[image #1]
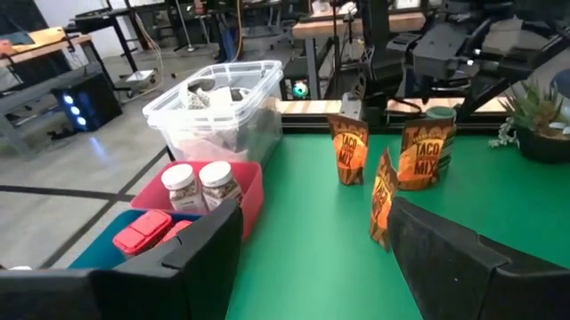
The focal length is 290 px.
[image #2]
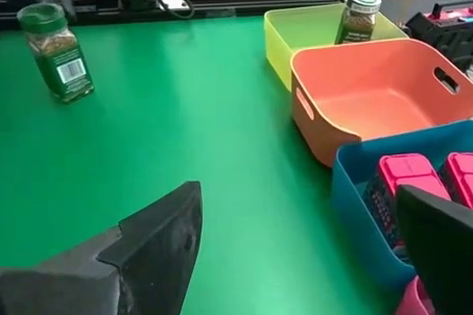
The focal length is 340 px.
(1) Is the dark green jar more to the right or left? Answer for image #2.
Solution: left
